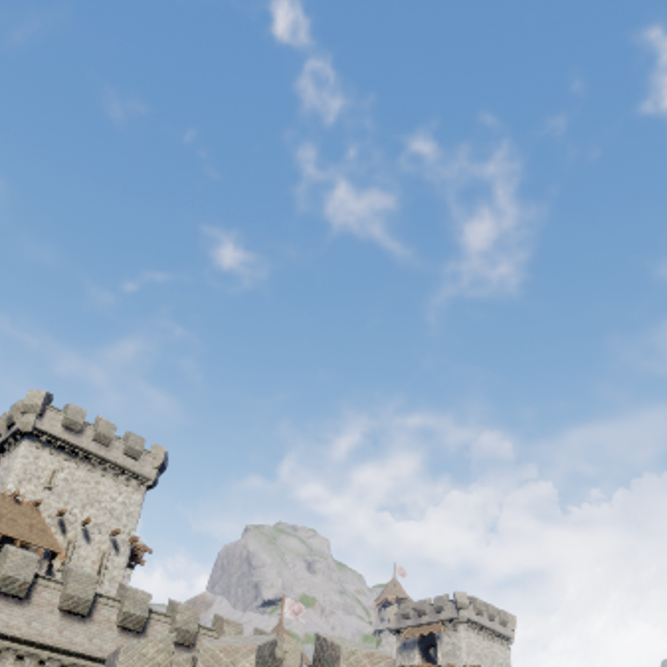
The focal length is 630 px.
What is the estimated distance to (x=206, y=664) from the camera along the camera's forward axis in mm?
12927

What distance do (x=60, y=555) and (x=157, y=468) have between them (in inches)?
442

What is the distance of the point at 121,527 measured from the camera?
4481cm

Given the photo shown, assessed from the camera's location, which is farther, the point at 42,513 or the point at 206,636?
the point at 42,513

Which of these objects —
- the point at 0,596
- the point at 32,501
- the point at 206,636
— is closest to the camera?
the point at 0,596

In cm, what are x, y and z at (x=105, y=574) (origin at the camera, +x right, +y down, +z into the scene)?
(-1601, 1746, 4227)

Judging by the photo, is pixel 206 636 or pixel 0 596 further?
pixel 206 636

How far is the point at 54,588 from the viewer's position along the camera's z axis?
27.6m

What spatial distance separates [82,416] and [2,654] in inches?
869

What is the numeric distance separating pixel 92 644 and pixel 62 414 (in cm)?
2105

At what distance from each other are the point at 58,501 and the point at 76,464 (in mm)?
3071

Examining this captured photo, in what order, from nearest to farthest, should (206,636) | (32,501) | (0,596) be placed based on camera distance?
(0,596), (206,636), (32,501)

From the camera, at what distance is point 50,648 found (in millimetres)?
26383

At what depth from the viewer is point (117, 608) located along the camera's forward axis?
2930 cm

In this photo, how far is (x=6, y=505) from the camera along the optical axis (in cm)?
3885

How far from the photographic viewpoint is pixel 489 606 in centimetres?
7250

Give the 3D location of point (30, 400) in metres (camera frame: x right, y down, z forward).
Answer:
(-21.51, 5.37, 43.93)

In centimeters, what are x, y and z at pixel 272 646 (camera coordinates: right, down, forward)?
(-142, 735, 1376)

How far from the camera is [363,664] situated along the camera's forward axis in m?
12.5

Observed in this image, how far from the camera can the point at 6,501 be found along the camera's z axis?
39175 millimetres

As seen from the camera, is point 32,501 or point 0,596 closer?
point 0,596

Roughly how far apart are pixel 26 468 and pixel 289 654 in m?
21.8

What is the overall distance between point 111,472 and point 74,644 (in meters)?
20.1
